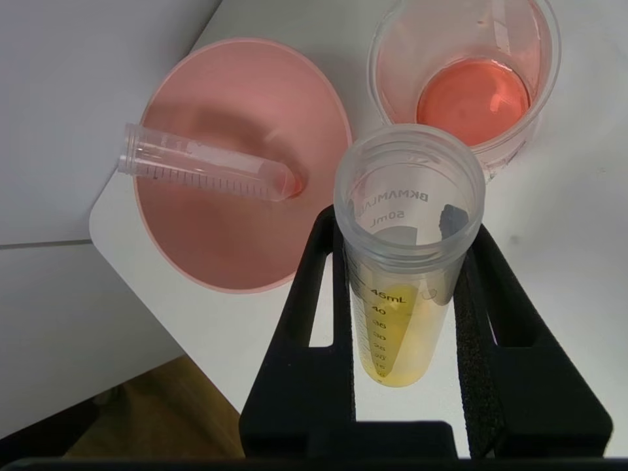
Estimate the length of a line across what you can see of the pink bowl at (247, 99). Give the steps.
Real size ≈ 14.9 cm
Edge pixels: (178, 269), (294, 50)
Size in the image = √((294 - 178)² + (269 - 50)²) = 248 px
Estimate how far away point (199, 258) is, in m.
0.274
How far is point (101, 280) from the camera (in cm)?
47.1
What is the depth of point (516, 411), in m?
0.066
